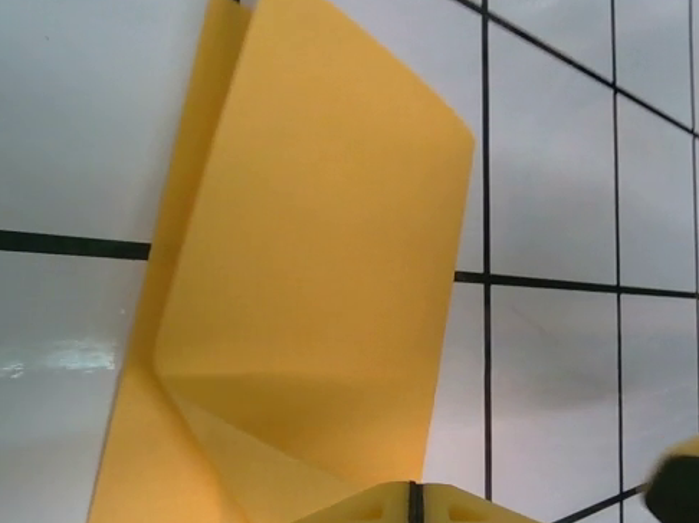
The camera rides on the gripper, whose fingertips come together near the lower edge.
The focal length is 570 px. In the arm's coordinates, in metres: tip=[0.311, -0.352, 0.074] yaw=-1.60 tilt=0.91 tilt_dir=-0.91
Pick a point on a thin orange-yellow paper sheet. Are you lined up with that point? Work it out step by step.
Thin orange-yellow paper sheet: pixel (278, 380)
Where the gripper would land if lowered vertically: (231, 454)
Gap right in the image ≈ 0.012 m
Gap up in the image ≈ 0.017 m
Image right, in the arm's axes = (cos(yaw), sin(yaw)) = (cos(-1.60), sin(-1.60)) = (-0.029, -1.000)
Image up, in the arm's axes = (-sin(yaw), cos(yaw)) = (1.000, -0.029)
Move = gap right × image right + gap up × image up = 0.012 × (-0.029, -1.000) + 0.017 × (1.000, -0.029) = (0.017, -0.012) m
Goal = tip + move = (0.311, -0.352) + (0.017, -0.012) = (0.328, -0.364) m
Distance to move = √(0.017² + (-0.012)²) = 0.021 m
Lined up (within 0.02 m)? 0.021 ≥ 0.02, so no
